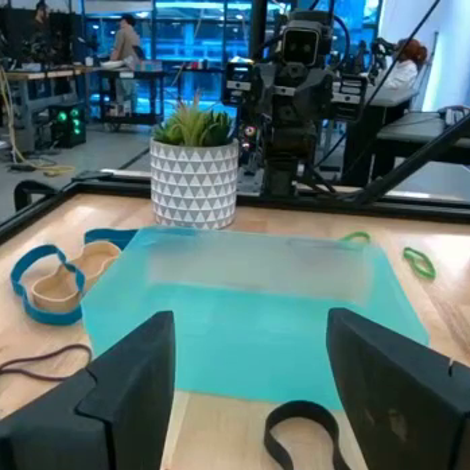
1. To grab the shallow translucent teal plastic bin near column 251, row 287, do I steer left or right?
right
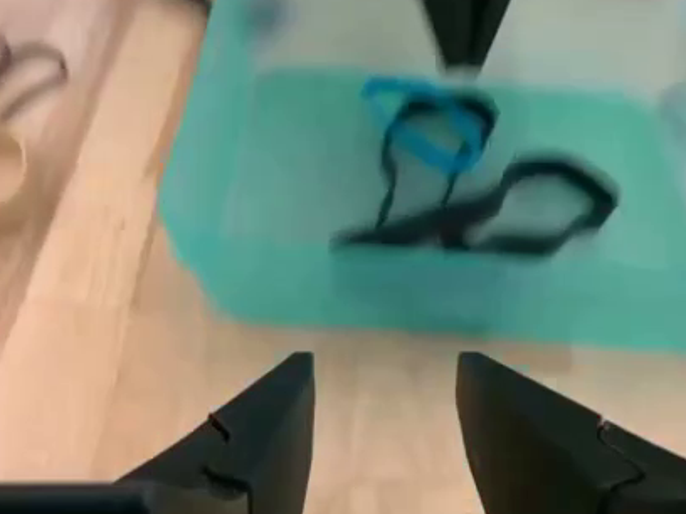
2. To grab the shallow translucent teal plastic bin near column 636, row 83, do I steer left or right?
right
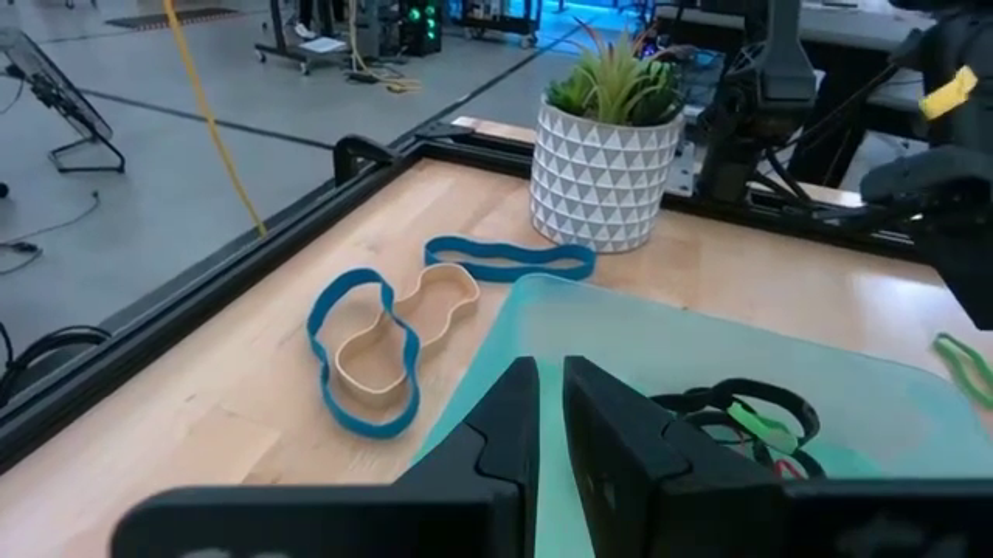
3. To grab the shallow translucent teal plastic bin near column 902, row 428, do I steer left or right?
right
